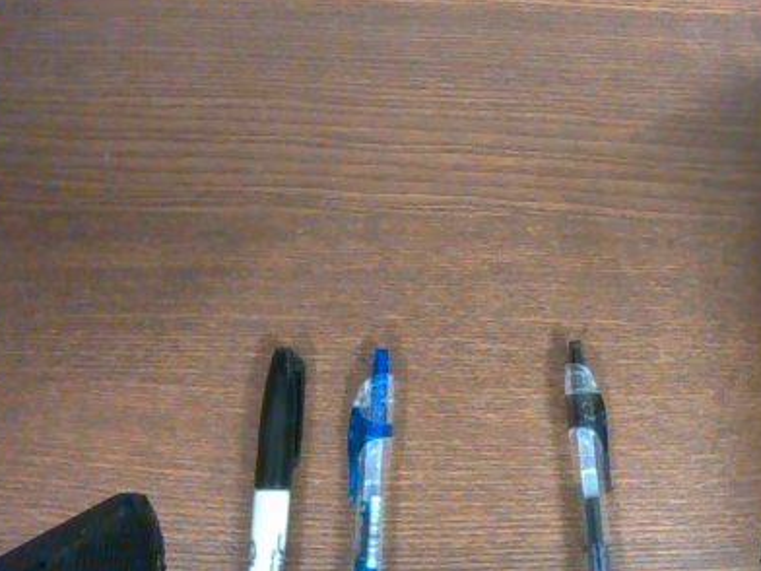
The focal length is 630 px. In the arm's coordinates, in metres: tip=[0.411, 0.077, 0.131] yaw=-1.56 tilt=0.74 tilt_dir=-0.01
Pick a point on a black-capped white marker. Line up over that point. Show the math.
Black-capped white marker: at (284, 383)
Where the gripper would land: (463, 504)
Offset right in the picture ≈ -0.066 m
Offset up in the picture ≈ 0.042 m
Picture right, in the arm's axes = (cos(yaw), sin(yaw)) = (cos(-1.56), sin(-1.56)) = (0.011, -1.000)
Picture up, in the arm's axes = (-sin(yaw), cos(yaw)) = (1.000, 0.011)
Move = offset right · picture right + offset up · picture up = -0.066 · (0.011, -1.000) + 0.042 · (1.000, 0.011) = (0.041, 0.066) m
Target = tip + move = (0.411, 0.077) + (0.041, 0.066) = (0.452, 0.143) m
Distance to move = √(0.041² + 0.066²) = 0.078 m
Already lined up (within 0.02 m)? 0.078 ≥ 0.02, so no
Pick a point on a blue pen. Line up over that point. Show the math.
Blue pen: at (369, 430)
Where the gripper would land: (463, 504)
Offset right in the picture ≈ -0.034 m
Offset up in the picture ≈ 0.025 m
Picture right, in the arm's axes = (cos(yaw), sin(yaw)) = (cos(-1.56), sin(-1.56)) = (0.011, -1.000)
Picture up, in the arm's axes = (-sin(yaw), cos(yaw)) = (1.000, 0.011)
Move = offset right · picture right + offset up · picture up = -0.034 · (0.011, -1.000) + 0.025 · (1.000, 0.011) = (0.025, 0.034) m
Target = tip + move = (0.411, 0.077) + (0.025, 0.034) = (0.436, 0.111) m
Distance to move = √(0.025² + 0.034²) = 0.042 m
Already lined up (within 0.02 m)? 0.042 ≥ 0.02, so no
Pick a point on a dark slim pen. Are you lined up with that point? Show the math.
Dark slim pen: at (585, 406)
Where the gripper would land: (463, 504)
Offset right in the picture ≈ 0.044 m
Offset up in the picture ≈ 0.035 m
Picture right, in the arm's axes = (cos(yaw), sin(yaw)) = (cos(-1.56), sin(-1.56)) = (0.011, -1.000)
Picture up, in the arm's axes = (-sin(yaw), cos(yaw)) = (1.000, 0.011)
Move = offset right · picture right + offset up · picture up = 0.044 · (0.011, -1.000) + 0.035 · (1.000, 0.011) = (0.035, -0.044) m
Target = tip + move = (0.411, 0.077) + (0.035, -0.044) = (0.446, 0.033) m
Distance to move = √(0.035² + (-0.044)²) = 0.056 m
Lined up (within 0.02 m)? 0.056 ≥ 0.02, so no
